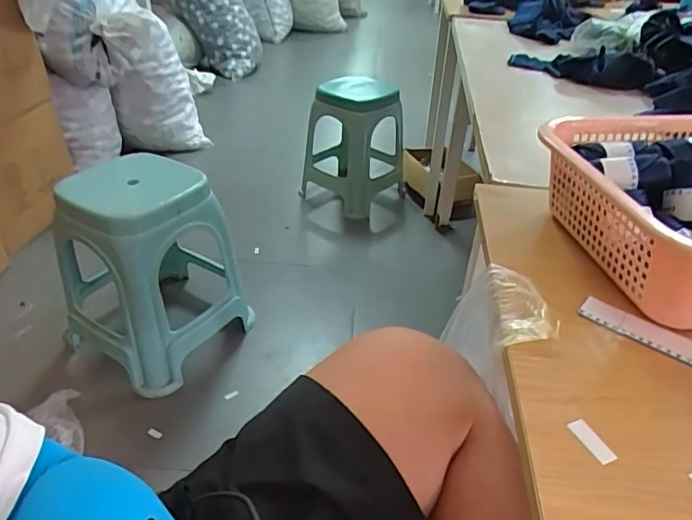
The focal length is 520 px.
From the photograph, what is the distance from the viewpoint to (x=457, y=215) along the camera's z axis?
216.5 cm

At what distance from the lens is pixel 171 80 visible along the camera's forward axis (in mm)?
2320

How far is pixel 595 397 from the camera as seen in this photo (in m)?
0.402

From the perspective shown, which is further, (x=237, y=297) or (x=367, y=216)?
(x=367, y=216)

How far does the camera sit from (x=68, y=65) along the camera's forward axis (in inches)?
70.51

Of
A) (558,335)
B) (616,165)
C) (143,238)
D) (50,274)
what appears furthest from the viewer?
(50,274)

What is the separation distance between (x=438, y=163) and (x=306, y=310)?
110.5 centimetres

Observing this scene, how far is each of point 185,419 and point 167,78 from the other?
1.576m

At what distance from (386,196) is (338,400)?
195.2cm

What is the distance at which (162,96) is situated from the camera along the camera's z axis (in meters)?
2.257

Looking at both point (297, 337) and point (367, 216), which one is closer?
point (297, 337)

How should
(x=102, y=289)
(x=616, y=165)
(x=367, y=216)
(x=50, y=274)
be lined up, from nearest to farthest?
(x=616, y=165) < (x=102, y=289) < (x=50, y=274) < (x=367, y=216)

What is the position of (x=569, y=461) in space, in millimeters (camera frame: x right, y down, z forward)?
(154, 139, 355)

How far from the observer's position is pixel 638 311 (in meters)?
0.479

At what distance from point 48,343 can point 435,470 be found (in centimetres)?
138.6

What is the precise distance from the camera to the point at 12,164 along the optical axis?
1619mm

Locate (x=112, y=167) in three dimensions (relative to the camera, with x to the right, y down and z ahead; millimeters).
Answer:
(-574, -226, 1266)

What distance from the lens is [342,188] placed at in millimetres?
2238

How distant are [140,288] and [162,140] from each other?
4.827ft

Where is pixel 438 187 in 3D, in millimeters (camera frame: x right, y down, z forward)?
(418, -330, 2344)

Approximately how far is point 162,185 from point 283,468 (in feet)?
3.162

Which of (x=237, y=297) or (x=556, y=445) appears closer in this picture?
(x=556, y=445)

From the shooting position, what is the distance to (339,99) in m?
2.091
